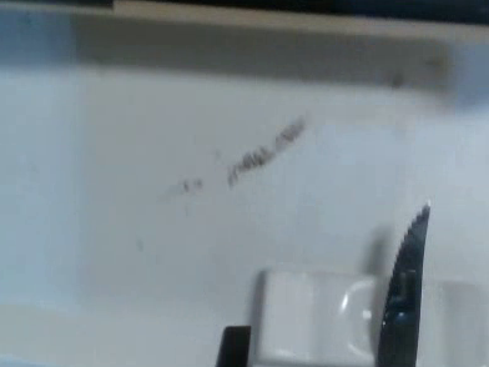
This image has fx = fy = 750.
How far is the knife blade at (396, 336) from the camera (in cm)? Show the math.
Real size: about 1.8 cm
Endpoints: (379, 335), (419, 339)
Size in pixels = sqrt((419 - 379)^2 + (339 - 335)^2) = 40 px
Distance = focal length * real size / size in pixels = 750 * 1.8 / 40 = 33.8 cm
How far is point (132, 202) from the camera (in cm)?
35.7
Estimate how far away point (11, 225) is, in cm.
35.2
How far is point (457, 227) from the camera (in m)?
0.366
